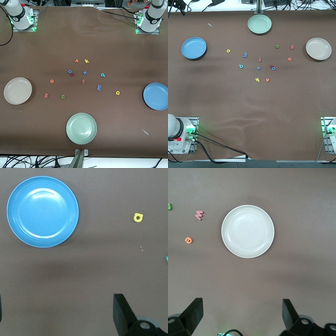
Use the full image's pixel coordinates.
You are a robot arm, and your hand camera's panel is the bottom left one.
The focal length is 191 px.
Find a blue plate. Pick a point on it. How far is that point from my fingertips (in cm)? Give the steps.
Where the fingertips would meet: pixel (57, 298), depth ≈ 16.4 cm
Blue plate: pixel (43, 211), depth ≈ 53.8 cm
Forward = object depth − fingertip depth = 53.8 − 16.4 = 37.4 cm
Right of the fingertips ≈ -6.5 cm
Down from the fingertips ≈ -10.2 cm
Total distance = √(forward² + right² + down²) = √(37.4² + (-6.5)² + (-10.2)²) = 39.3 cm
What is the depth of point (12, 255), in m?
0.563
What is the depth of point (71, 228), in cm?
53.2
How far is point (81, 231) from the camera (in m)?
0.556
